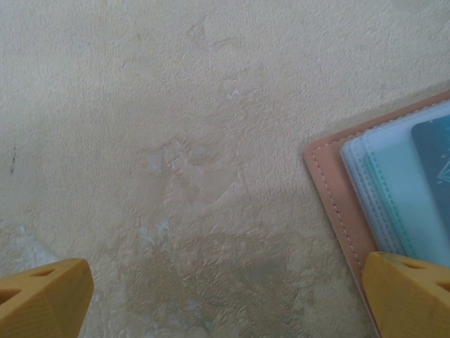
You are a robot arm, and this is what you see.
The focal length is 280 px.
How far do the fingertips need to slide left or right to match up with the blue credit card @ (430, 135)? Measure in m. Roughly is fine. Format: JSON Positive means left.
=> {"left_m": -0.07}
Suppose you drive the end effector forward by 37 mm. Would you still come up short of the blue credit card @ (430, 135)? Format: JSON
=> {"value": false}
